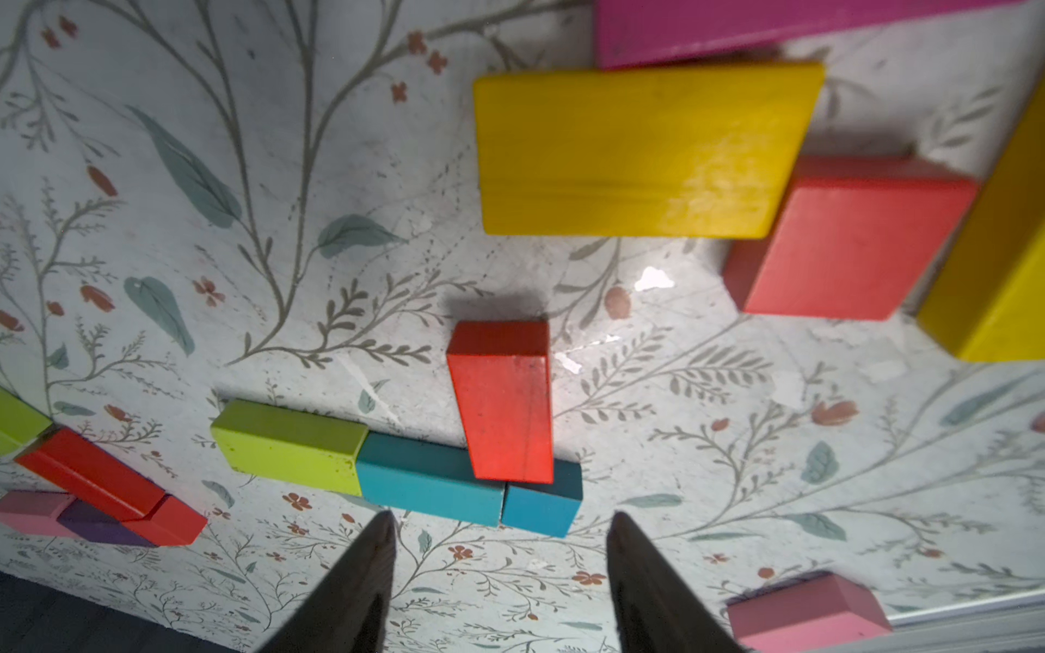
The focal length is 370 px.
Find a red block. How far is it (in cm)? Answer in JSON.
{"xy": [503, 400], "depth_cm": 11.6}
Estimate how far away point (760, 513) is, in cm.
15.7
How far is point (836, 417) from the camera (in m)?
0.121
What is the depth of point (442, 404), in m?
0.145
